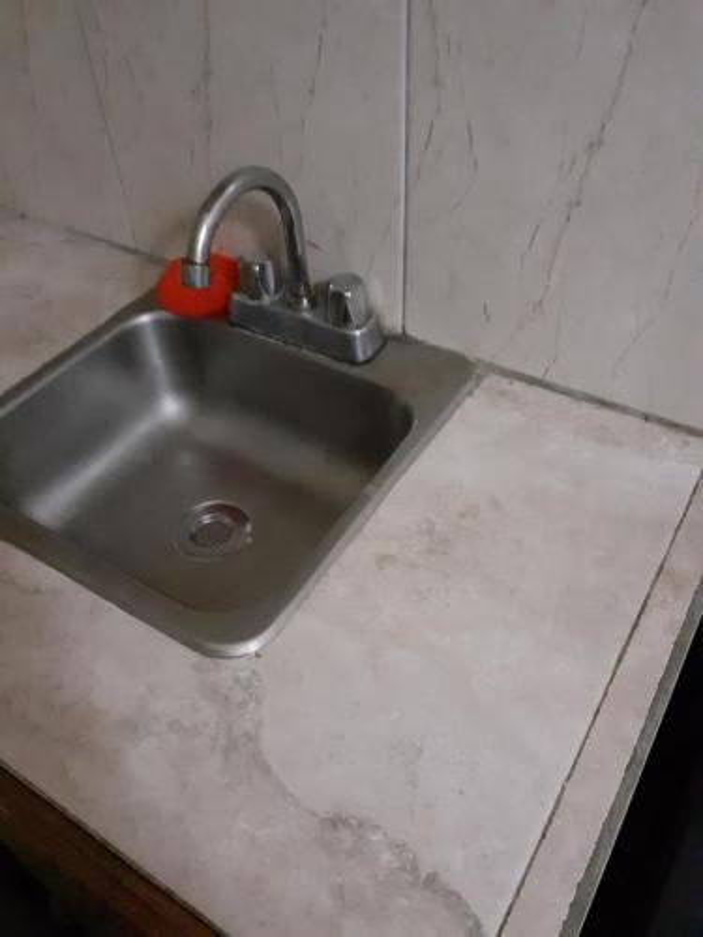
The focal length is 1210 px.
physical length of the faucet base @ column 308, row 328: 15.4 cm
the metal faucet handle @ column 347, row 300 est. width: 4.0 cm
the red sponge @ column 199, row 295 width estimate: 8.6 cm
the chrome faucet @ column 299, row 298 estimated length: 22.0 cm
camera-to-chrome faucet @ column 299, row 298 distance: 118.7 cm
